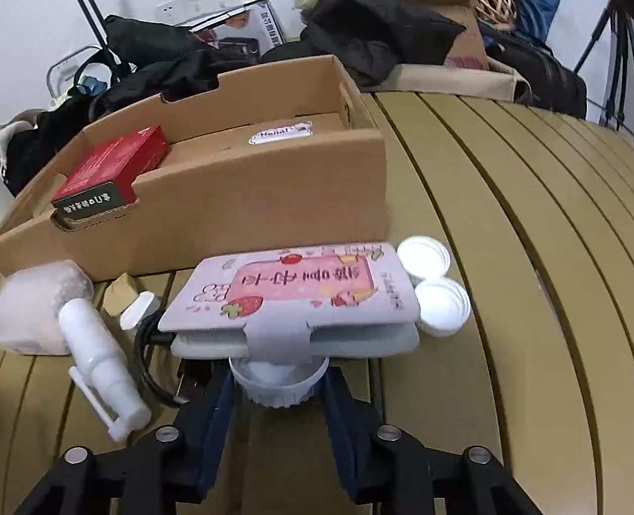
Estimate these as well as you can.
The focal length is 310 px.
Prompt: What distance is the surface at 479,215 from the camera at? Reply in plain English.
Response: Seen from the camera, the surface at 479,215 lies at a depth of 7.6 in.

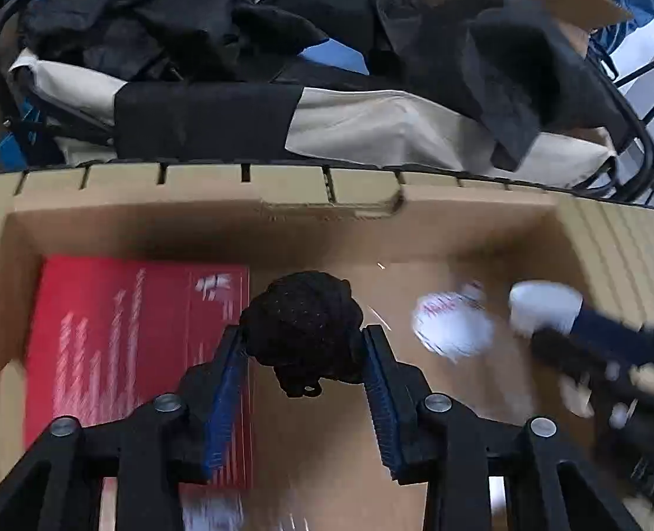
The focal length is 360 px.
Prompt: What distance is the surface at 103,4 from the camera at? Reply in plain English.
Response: Seen from the camera, the surface at 103,4 lies at a depth of 8.6 in.

